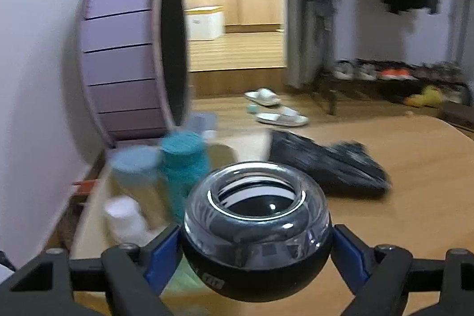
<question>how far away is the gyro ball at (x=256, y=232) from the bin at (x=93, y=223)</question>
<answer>Around 20.5 cm.</answer>
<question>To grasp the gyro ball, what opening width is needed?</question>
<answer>Around 6.0 cm.</answer>
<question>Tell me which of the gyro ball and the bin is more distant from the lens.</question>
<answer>The bin.</answer>
